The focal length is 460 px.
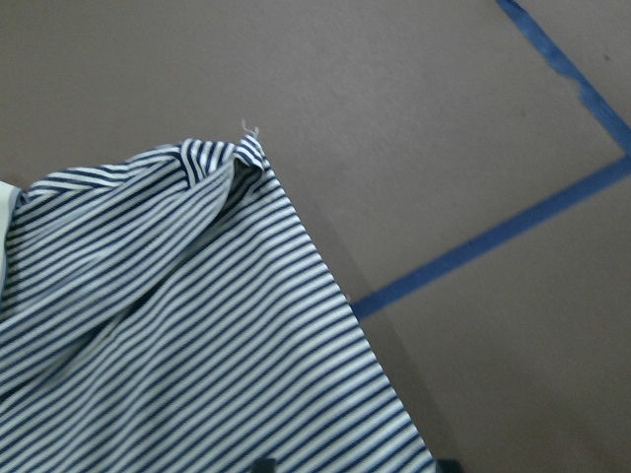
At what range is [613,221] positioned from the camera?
8.90 inches

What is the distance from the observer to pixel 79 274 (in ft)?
0.84

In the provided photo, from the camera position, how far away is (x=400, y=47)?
277 mm

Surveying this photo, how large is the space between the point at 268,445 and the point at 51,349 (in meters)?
0.13

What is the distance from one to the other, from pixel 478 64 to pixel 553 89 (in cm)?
4.3

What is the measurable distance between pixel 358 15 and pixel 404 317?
192mm

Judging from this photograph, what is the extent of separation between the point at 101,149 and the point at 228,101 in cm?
8.9

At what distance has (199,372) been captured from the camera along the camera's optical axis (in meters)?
0.23

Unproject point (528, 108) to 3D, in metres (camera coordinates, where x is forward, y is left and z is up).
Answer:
(0.250, -0.117, 0.069)

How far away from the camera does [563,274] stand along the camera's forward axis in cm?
22.4

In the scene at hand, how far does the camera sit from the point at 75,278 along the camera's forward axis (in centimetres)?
25.4

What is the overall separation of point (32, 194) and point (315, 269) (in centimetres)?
18.8

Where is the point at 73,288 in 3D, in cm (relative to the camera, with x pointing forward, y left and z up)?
(25.1, 13.4, -2.9)

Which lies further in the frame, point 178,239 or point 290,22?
point 290,22

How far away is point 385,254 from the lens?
0.797 ft

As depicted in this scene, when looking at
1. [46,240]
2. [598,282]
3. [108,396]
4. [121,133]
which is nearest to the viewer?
[598,282]

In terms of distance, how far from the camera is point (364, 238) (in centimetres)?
24.8

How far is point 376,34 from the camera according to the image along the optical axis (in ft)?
0.93

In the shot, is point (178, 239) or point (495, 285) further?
point (178, 239)

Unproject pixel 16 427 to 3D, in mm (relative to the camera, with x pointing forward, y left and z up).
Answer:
(247, 164, -105)

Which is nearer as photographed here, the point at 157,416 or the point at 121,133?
the point at 157,416

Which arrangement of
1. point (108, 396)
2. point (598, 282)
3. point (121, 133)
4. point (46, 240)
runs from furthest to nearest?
point (121, 133) > point (46, 240) > point (108, 396) > point (598, 282)
